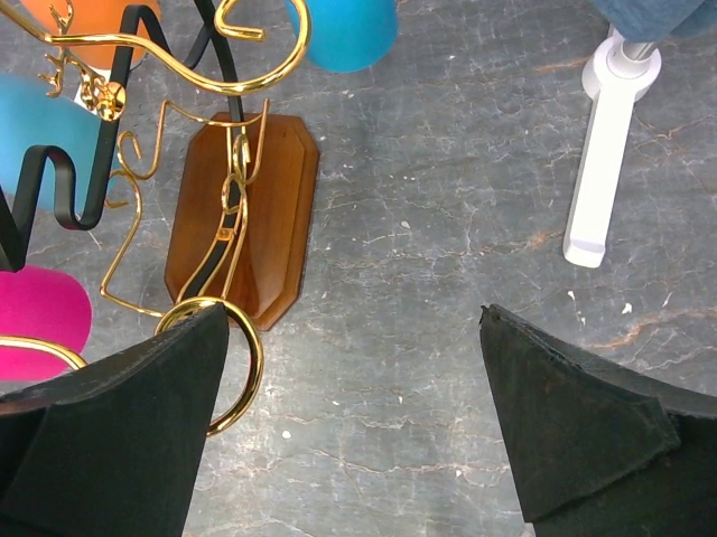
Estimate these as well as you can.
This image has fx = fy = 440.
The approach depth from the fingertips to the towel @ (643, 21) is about sixteen centimetres.
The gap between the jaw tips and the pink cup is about twenty-four centimetres.
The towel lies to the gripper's right.
